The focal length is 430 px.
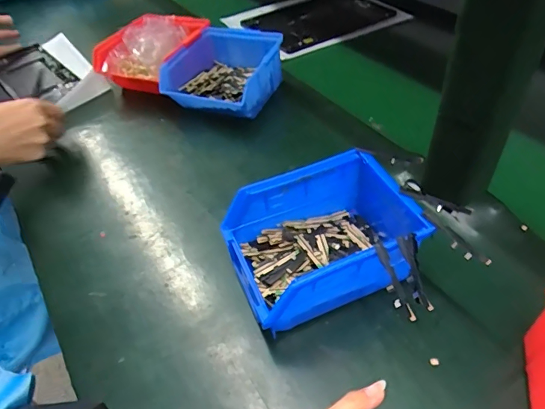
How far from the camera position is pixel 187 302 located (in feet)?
1.198

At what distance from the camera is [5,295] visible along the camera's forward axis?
22.04 inches

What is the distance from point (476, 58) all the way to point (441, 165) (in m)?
0.096

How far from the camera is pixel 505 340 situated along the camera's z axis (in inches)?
12.58

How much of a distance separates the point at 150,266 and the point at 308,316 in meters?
0.158

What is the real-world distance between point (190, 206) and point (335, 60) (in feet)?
1.371

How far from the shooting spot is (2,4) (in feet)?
2.880

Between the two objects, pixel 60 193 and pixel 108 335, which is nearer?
pixel 108 335

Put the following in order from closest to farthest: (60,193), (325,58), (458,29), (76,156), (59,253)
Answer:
(458,29) < (59,253) < (60,193) < (76,156) < (325,58)

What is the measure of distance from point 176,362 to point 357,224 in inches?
7.76

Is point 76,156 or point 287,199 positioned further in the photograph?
point 76,156

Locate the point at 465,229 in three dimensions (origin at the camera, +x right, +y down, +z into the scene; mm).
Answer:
(176, 23, 388)

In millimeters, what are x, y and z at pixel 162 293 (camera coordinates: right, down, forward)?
(-97, 78, 373)

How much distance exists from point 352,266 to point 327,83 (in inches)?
20.62

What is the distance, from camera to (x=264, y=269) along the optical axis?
349mm

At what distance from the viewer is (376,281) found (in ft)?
1.121

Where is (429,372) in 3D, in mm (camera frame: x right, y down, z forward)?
(114, 121, 309)

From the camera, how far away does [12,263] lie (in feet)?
1.888

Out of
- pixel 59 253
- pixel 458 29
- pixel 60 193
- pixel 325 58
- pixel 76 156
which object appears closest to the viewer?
pixel 458 29

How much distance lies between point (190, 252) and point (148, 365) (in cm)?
10.8

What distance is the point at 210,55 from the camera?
1.933 ft

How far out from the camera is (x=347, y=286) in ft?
1.072
